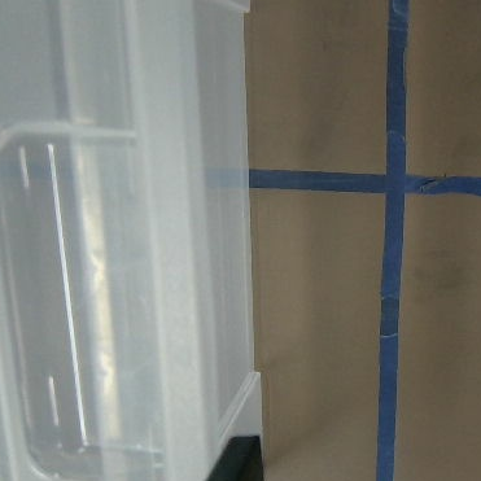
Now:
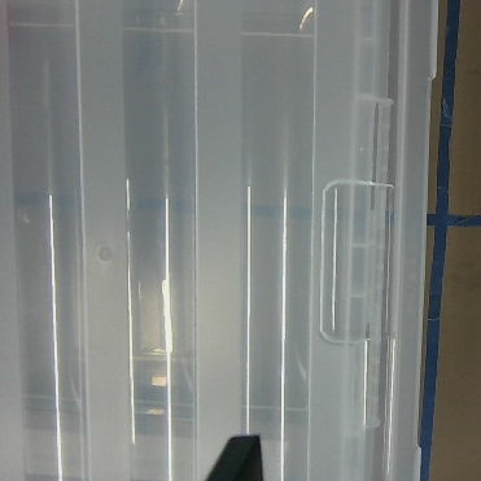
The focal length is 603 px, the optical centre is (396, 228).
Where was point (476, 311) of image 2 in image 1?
[453, 324]
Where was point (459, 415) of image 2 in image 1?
[431, 473]
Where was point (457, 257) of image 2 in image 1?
[421, 241]
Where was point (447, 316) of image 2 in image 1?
[410, 332]
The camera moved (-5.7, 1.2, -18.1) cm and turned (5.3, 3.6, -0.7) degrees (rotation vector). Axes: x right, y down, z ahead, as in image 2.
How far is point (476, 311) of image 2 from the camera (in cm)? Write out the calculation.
Same point in image 1: (453, 324)
Lens distortion: small
With the camera's turn undone = (453, 324) rotated by (-5.3, -3.6, 0.7) degrees = (414, 382)
Disparity in y = 382 - 311 = 71 px
Pixels from centre = 382 - 228 = 154 px
Depth = (focal length * move down - pixels from centre * move ahead) / disparity = (603 * 1.2 - 154 * (-18.1)) / 71 = (723.6 - (-2787.4)) / 71 = 3511 / 71 = 49.5 cm
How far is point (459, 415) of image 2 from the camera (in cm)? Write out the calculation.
Same point in image 1: (431, 473)
Lens distortion: small
With the camera's turn undone = (431, 473) rotated by (-5.3, -3.6, 0.7) degrees = (390, 540)
Disparity in y = 540 - 415 = 125 px
Pixels from centre = 540 - 228 = 312 px
Depth = (focal length * move down - pixels from centre * move ahead) / disparity = (603 * 1.2 - 312 * (-18.1)) / 125 = (723.6 - (-5647.2)) / 125 = 6370.8 / 125 = 51.0 cm
